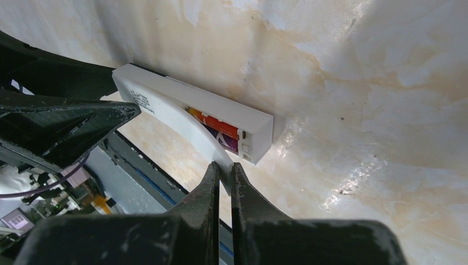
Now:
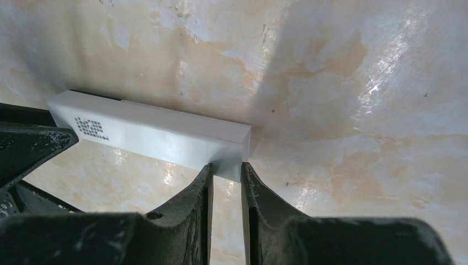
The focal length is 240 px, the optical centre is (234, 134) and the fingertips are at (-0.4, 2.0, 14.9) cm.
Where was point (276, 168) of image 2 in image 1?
[333, 174]
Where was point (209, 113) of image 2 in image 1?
[270, 107]
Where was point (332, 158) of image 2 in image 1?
[403, 183]
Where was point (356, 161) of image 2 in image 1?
[434, 195]
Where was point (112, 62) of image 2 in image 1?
[181, 37]
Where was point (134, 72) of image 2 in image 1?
[200, 50]
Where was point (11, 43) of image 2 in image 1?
[96, 5]
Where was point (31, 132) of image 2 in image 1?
[106, 107]
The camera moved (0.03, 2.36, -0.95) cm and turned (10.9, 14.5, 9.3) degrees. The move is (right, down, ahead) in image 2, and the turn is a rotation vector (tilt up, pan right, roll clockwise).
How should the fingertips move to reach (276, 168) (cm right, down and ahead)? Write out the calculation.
Same point in image 1: (333, 174)
Lens distortion: small
With the camera's turn undone = (333, 174) rotated by (-10.9, -14.5, -9.3) degrees = (279, 207)
Disparity in y = 207 - 168 = 39 px
Pixels from centre = 207 - 134 = 73 px
Depth = (focal length × move down - pixels from centre × move ahead) / disparity = (240 × 2.36 - 73 × (-0.95)) / 39 = (566.4 - (-69.35)) / 39 = 635.75 / 39 = 16.3 cm
Right of the camera = (x - centre x) × depth / focal length = (276 - 234) × 16.3 / 240 = 2.9 cm
Down from the camera = (y - centre y) × depth / focal length = (168 - 134) × 16.3 / 240 = 2.3 cm
From the fingertips = (right, down, depth) - fingertips = (2.9, 2.3, 16.3) - (-0.4, 2.0, 14.9) = (3.3, 0.3, 1.4) cm
Would the fingertips close on that exact spot? maybe
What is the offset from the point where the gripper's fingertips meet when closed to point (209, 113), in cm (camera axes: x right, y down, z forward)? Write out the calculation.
Same point in image 1: (270, 107)
Lens distortion: small
With the camera's turn undone = (270, 107) rotated by (-10.9, -14.5, -9.3) degrees = (208, 152)
Disparity in y = 152 - 113 = 39 px
Pixels from centre = 152 - 134 = 18 px
Depth = (focal length × move down - pixels from centre × move ahead) / disparity = (240 × 2.36 - 18 × (-0.95)) / 39 = (566.4 - (-17.1)) / 39 = 583.5 / 39 = 15.0 cm
Right of the camera = (x - centre x) × depth / focal length = (209 - 234) × 15.0 / 240 = -1.6 cm
Down from the camera = (y - centre y) × depth / focal length = (113 - 134) × 15.0 / 240 = -1.3 cm
From the fingertips = (right, down, depth) - fingertips = (-1.6, -1.3, 15.0) - (-0.4, 2.0, 14.9) = (-1.2, -3.3, 0.1) cm
Would the fingertips close on that exact spot? no
